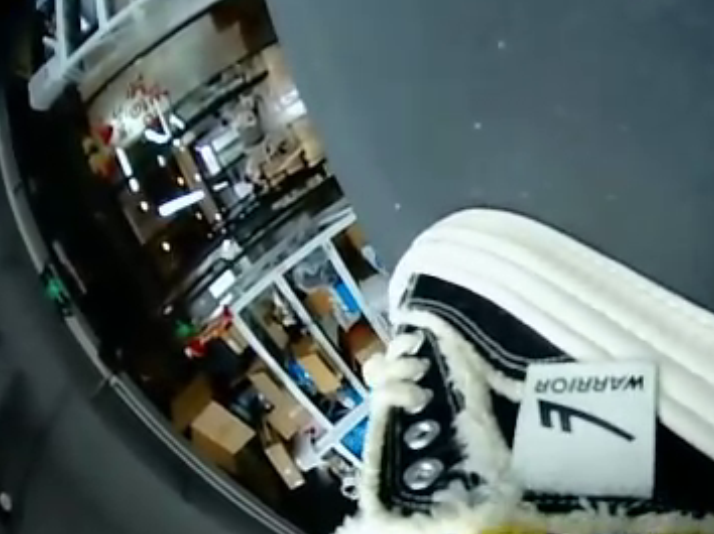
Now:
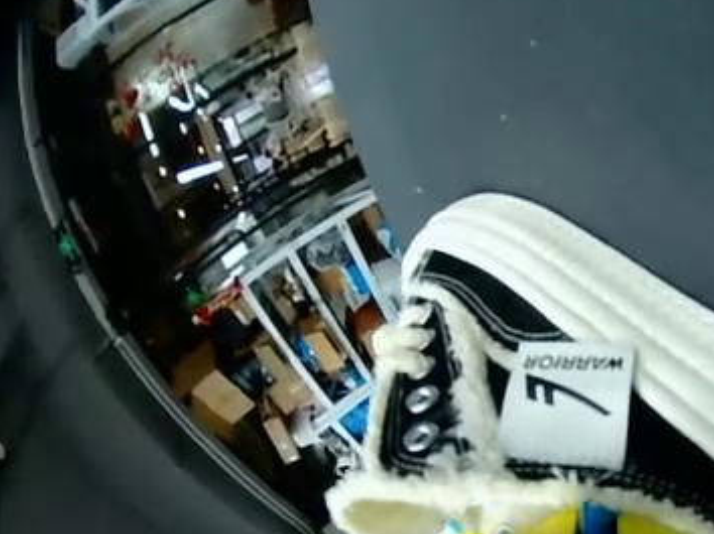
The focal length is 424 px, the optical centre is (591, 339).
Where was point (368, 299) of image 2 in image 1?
[359, 317]
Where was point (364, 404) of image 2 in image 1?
[363, 423]
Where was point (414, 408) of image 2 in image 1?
[414, 444]
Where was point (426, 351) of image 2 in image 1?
[422, 383]
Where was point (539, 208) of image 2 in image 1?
[530, 222]
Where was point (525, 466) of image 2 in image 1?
[545, 498]
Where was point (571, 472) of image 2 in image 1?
[600, 503]
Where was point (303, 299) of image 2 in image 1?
[294, 322]
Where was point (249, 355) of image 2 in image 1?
[244, 383]
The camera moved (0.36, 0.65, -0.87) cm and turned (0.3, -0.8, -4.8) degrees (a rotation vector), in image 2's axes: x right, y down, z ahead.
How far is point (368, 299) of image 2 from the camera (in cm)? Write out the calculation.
In image 1: (359, 317)
Lens distortion: too large to triangulate
Depth ≈ 261.8 cm
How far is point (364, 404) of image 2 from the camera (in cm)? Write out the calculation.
In image 1: (363, 423)
Lens distortion: too large to triangulate
Depth ≈ 289.2 cm
